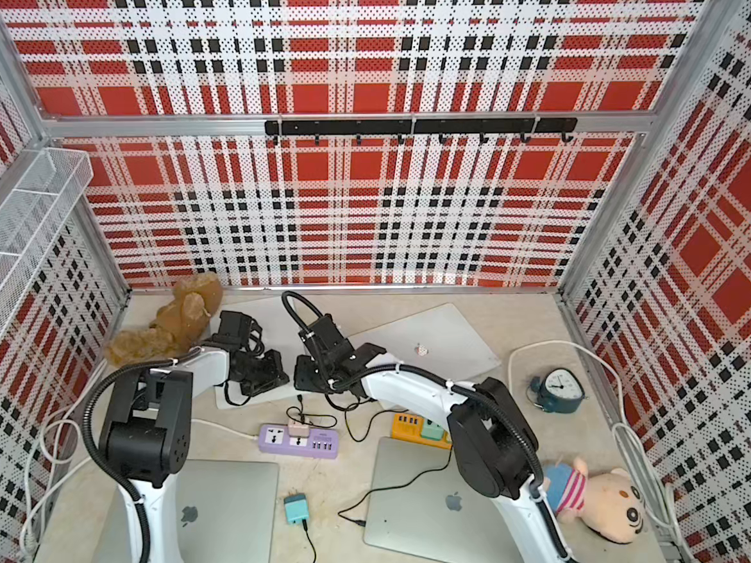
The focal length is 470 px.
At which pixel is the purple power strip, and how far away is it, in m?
(274, 438), 0.936 m
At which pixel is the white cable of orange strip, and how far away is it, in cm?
(552, 341), 112.1 cm
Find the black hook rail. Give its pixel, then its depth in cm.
(356, 128), 89.7 cm
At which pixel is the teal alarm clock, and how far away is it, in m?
(559, 389), 0.987 m
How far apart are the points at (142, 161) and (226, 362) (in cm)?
51.2
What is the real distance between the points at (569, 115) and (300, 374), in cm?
71.1
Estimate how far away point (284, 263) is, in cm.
123.8
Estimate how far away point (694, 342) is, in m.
0.86
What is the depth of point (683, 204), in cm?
87.7
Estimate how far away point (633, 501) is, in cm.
80.1
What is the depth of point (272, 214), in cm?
111.3
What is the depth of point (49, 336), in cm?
96.7
